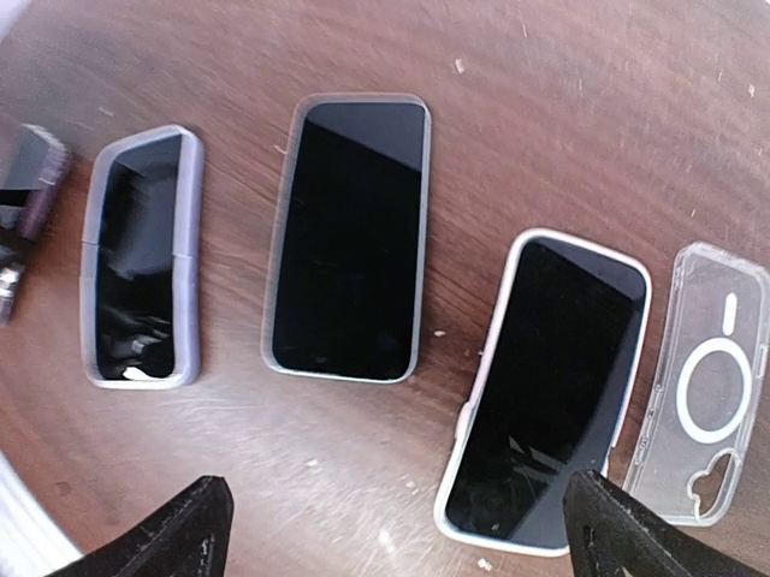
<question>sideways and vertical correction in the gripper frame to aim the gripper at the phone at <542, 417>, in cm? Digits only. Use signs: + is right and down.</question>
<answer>(6.7, 3.7)</answer>
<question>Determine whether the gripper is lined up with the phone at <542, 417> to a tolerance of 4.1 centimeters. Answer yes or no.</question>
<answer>no</answer>
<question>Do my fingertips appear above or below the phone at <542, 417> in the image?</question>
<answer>below</answer>
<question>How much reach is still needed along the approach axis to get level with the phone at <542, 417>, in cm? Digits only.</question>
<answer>7.1</answer>
